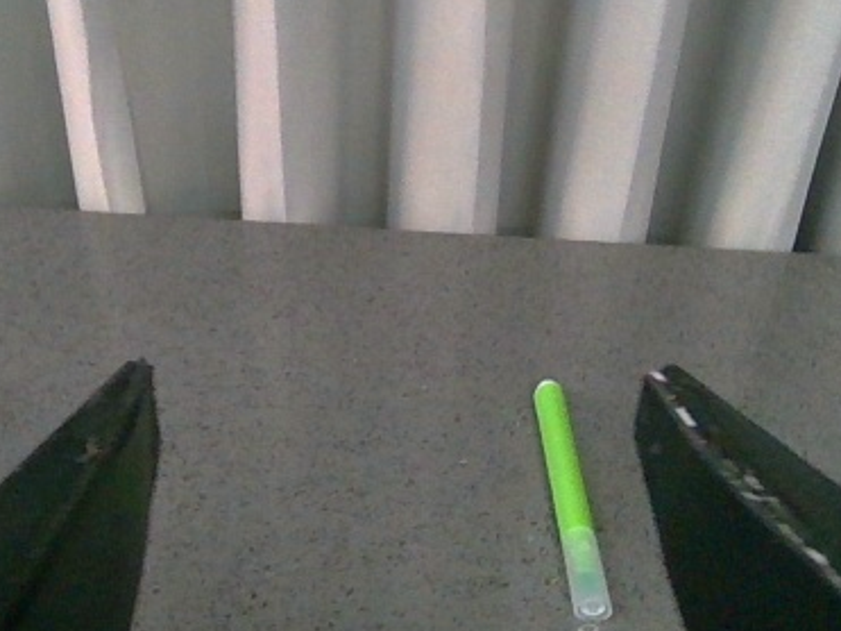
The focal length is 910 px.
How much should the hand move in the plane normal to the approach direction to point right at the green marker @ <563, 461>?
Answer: Move the gripper 11.3 centimeters to the right and 25.9 centimeters down.
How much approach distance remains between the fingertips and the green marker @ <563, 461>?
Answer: Close to 23.2 centimeters.
